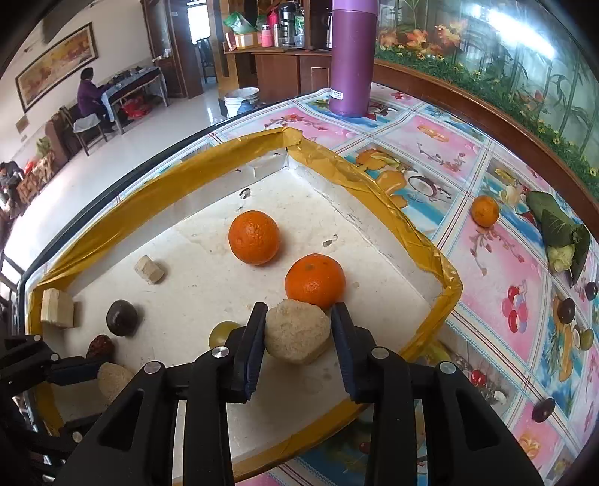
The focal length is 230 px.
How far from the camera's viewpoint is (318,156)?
0.544 feet

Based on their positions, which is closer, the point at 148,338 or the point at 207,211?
the point at 148,338

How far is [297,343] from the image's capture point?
99 mm

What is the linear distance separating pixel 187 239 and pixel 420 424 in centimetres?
21.5

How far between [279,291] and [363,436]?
108 millimetres

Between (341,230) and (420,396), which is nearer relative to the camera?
(420,396)

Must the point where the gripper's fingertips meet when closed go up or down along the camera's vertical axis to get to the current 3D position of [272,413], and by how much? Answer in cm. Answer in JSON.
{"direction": "down", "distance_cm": 5.5}

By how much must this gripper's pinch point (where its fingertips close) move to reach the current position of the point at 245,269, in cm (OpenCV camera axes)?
(-3.8, -2.2, 2.8)

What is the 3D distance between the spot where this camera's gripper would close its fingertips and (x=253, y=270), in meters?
0.047

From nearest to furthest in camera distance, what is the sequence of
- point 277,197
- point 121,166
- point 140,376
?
point 140,376 → point 277,197 → point 121,166

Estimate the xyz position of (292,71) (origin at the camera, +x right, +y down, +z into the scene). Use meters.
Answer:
(-0.028, -1.039, 1.051)

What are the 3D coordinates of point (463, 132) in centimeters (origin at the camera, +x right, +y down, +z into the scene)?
(27.2, -19.3, 26.9)

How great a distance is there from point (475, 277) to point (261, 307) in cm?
16.7

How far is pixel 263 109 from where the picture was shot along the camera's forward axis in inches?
11.82

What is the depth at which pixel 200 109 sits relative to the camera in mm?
2341

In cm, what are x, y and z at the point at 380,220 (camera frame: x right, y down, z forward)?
(5.6, -2.0, 14.8)

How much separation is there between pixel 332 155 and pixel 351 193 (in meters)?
0.032

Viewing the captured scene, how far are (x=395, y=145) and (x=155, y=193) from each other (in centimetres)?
27.2

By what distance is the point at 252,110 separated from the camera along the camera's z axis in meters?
0.300

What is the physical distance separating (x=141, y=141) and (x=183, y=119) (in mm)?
569

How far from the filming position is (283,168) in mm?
206

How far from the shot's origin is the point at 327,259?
129 mm

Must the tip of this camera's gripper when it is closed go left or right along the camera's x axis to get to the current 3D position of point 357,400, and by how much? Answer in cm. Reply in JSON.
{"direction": "right", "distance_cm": 1.9}

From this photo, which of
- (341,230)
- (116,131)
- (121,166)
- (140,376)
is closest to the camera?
(140,376)

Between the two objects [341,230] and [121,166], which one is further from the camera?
[121,166]

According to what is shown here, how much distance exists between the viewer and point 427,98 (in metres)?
0.777

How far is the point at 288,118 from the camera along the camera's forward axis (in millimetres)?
295
